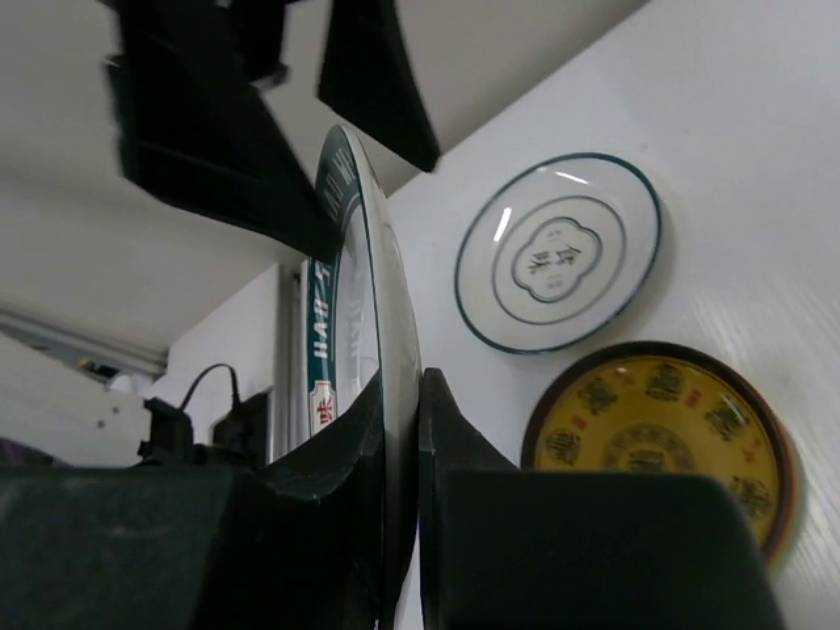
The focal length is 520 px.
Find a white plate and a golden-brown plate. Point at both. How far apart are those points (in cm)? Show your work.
White plate: pixel (558, 250), depth ≈ 42.8 cm
Golden-brown plate: pixel (639, 406), depth ≈ 31.9 cm
Offset in the image plane ≈ 11.2 cm
Depth offset = 42.8 - 31.9 = 10.9 cm
Total distance = sqrt(offset in the image plane^2 + depth offset^2) = sqrt(11.2^2 + 10.9^2) = 15.6 cm
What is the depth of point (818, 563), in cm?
25.1
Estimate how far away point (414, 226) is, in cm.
56.7
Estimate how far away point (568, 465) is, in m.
0.332
